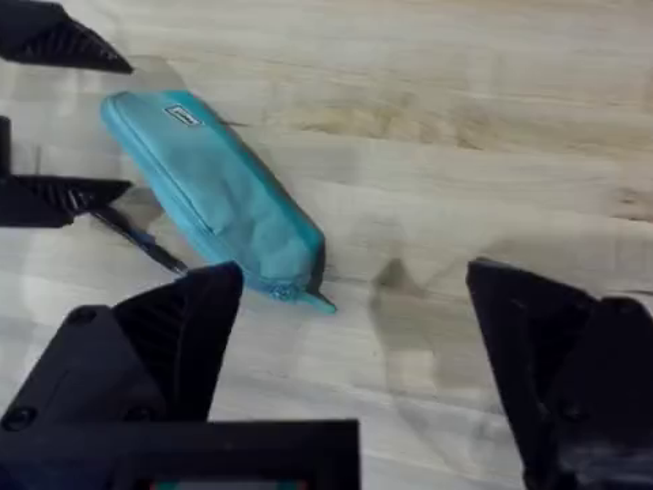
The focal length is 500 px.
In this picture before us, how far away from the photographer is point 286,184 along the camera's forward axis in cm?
47.2

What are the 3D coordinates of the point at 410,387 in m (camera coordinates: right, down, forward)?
(0.073, 0.124, 0.433)

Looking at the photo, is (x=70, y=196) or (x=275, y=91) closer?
(x=70, y=196)

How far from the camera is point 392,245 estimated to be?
0.444 m

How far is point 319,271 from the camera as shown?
1.505ft

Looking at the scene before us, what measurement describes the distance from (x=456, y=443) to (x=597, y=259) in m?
0.195

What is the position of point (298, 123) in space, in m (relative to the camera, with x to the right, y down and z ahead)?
(-0.026, -0.116, 0.472)

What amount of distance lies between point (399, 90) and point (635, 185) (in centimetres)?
21.7

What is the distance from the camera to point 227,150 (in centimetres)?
44.0

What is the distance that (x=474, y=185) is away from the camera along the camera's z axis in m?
0.430

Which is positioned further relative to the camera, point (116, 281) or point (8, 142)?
point (116, 281)

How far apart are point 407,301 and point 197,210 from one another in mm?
193

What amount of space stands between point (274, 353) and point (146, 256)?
0.162 metres

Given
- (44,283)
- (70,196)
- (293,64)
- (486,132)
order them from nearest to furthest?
(70,196), (486,132), (293,64), (44,283)

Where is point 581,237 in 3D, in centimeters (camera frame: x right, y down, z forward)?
(21.3, -0.6, 40.6)

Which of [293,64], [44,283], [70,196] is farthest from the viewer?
[44,283]

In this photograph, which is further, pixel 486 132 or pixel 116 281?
pixel 116 281

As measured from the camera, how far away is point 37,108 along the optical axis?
54.4cm

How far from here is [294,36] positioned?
1.571 ft

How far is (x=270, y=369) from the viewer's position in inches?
18.29

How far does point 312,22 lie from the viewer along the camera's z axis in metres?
0.475

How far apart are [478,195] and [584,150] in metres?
0.095

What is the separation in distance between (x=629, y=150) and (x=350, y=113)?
24.1 cm
